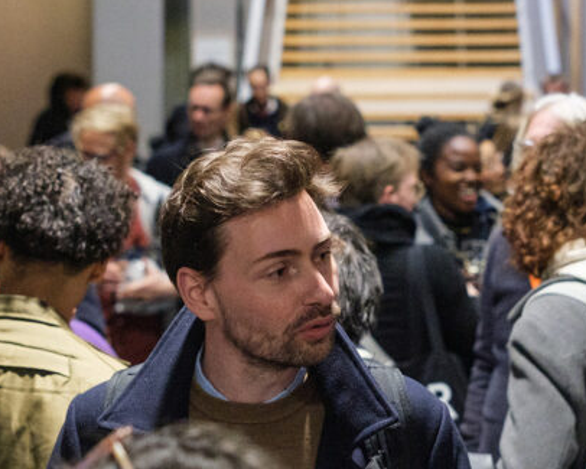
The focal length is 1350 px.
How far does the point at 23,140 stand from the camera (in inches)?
724

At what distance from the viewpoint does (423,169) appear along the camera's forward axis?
5.33 m

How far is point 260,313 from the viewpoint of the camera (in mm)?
2082

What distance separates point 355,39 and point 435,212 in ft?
37.5

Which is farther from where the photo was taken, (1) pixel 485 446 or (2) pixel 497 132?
(2) pixel 497 132

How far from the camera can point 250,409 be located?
2.07 metres

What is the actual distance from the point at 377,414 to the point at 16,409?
798 mm

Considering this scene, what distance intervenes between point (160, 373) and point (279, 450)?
22 centimetres

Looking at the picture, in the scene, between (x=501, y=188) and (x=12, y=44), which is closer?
(x=501, y=188)

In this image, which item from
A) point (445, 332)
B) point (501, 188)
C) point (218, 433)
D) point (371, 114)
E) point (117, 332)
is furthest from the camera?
point (371, 114)

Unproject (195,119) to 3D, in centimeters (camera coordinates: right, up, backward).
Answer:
(-50, 60, -703)

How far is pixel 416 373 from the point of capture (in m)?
3.81

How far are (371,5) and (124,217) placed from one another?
574 inches

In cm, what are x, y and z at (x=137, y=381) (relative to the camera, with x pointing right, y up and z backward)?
(-23, -22, -206)

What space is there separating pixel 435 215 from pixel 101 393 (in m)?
3.27

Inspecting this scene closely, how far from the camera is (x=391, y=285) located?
12.3 ft

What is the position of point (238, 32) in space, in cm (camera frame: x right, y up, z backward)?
(-74, 275, -1835)

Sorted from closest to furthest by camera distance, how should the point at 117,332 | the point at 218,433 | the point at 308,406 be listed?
the point at 218,433, the point at 308,406, the point at 117,332

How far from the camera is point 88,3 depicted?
2129 cm

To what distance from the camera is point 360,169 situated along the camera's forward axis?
13.9 ft

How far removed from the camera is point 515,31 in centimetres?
1687

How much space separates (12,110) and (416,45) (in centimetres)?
520

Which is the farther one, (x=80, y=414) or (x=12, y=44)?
(x=12, y=44)
